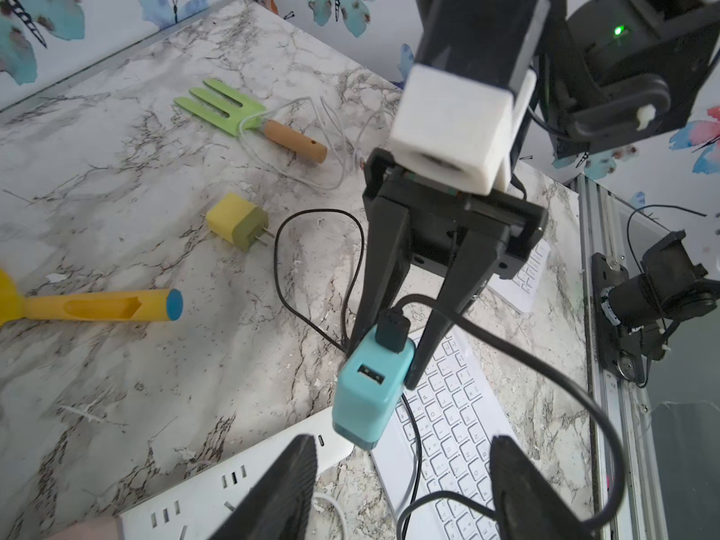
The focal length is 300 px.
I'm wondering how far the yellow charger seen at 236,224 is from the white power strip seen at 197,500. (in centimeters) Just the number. 21.8
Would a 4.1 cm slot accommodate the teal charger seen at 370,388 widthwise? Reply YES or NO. YES
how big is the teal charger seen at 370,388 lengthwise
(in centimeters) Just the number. 4.6
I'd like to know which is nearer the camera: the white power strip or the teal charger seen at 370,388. teal charger
